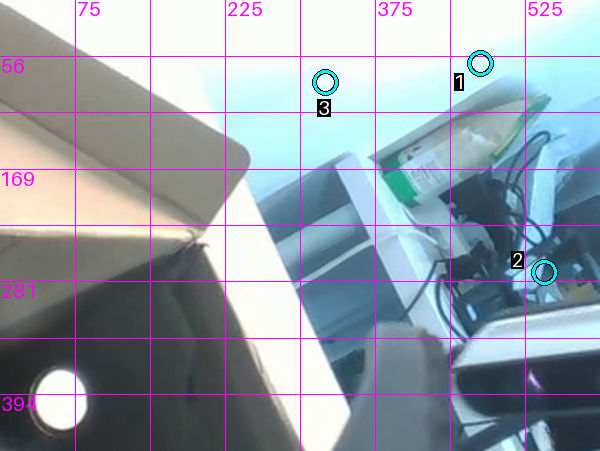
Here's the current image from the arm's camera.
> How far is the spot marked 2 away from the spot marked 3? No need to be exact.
~84 cm
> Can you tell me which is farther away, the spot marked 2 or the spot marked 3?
the spot marked 2
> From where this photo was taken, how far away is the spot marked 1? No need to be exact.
~137 cm
